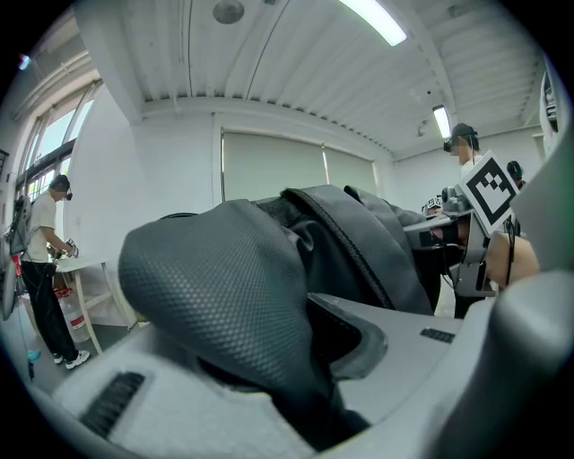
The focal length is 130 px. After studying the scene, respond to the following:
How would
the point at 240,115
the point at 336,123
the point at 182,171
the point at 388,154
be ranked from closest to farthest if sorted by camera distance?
the point at 182,171, the point at 240,115, the point at 336,123, the point at 388,154

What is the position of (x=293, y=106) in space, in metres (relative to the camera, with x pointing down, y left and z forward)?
(-1.828, -0.096, 1.615)

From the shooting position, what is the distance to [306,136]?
1936mm

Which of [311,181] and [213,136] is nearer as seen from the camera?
[213,136]

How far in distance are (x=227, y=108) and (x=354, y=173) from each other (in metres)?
2.551

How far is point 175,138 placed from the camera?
3.783ft

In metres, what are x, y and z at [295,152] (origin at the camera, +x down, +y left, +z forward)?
(-1.217, -0.133, 2.011)

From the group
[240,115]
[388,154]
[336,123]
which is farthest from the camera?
[388,154]

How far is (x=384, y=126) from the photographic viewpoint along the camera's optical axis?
1987mm

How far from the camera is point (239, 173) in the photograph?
1.674m

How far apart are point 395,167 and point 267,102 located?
142.40 inches

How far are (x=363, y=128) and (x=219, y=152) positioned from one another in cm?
266.9

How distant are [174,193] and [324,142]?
2.395m

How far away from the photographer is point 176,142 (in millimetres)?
1164

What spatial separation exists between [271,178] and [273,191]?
0.186 m

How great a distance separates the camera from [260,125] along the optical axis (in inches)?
63.41

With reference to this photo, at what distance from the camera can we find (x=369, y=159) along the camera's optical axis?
270.3 centimetres

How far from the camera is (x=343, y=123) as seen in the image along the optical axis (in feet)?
6.609

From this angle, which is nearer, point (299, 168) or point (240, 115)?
point (240, 115)

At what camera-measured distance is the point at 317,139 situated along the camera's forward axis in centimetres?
202.2

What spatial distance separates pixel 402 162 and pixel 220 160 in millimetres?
4262

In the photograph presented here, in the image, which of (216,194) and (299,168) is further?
(299,168)

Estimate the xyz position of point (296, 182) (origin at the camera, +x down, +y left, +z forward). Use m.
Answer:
(-0.707, -0.140, 2.016)
